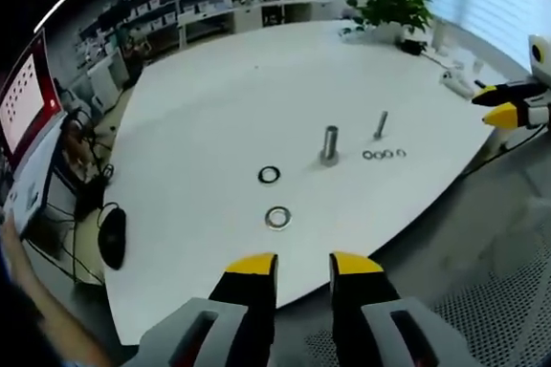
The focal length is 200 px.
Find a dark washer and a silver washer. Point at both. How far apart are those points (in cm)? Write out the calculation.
Dark washer: at (269, 175), depth ≈ 31.7 cm
Silver washer: at (277, 216), depth ≈ 27.3 cm
Offset in the image plane ≈ 5.7 cm
Depth offset = 31.7 − 27.3 = 4.4 cm
Straight-line distance = √(offset in the image plane² + depth offset²) = √(5.7² + 4.4²) = 7.2 cm
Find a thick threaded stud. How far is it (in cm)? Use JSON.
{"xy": [329, 144], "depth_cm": 30.0}
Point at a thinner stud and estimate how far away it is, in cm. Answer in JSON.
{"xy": [380, 125], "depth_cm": 34.5}
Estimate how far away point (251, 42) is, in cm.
77.9
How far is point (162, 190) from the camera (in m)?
0.297
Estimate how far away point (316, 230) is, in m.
0.259
